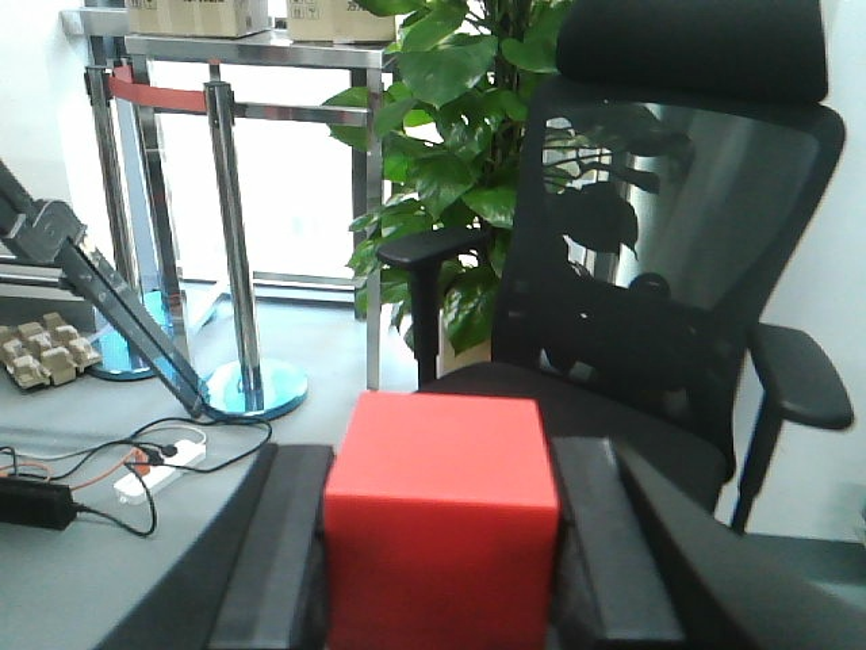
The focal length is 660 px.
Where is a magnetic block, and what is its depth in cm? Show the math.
Pixel: (444, 522)
Edges: (324, 520), (559, 520)
Size in pixels = 559 − 324 = 235 px
Actual size ≈ 3.0 cm
Depth = focal length × actual size ÷ size in pixels = 660 × 3.0 ÷ 235 = 8.4 cm
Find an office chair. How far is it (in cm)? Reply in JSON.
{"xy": [648, 271], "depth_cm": 110.9}
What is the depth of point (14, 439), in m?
1.698
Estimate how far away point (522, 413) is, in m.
0.107
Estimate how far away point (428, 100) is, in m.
1.242
